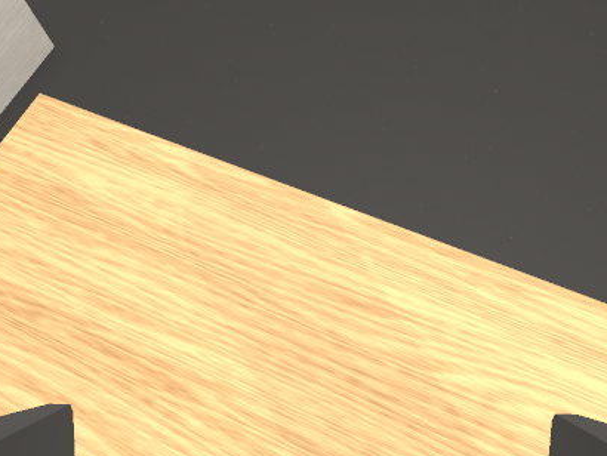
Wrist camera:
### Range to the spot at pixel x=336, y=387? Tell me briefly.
Maybe 1.5 feet.

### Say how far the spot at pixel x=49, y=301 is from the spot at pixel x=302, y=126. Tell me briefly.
4.0 feet

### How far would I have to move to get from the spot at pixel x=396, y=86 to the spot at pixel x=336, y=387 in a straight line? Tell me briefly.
Looks like 4.4 feet.

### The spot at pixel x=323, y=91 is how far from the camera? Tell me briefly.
The depth is 5.6 feet.

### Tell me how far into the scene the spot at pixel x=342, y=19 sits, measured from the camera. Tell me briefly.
The camera is 5.9 feet from the spot at pixel x=342, y=19.

